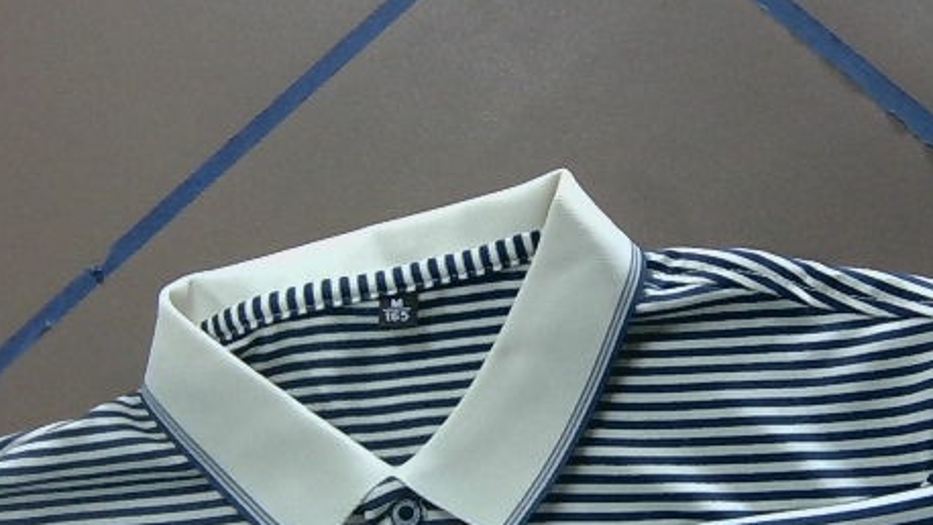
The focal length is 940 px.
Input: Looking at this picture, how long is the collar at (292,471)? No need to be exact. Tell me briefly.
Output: 6in or so.
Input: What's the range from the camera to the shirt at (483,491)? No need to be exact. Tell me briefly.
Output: 12in from the camera.
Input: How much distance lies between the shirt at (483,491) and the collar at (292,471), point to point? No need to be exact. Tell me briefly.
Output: Estimated: 3in.
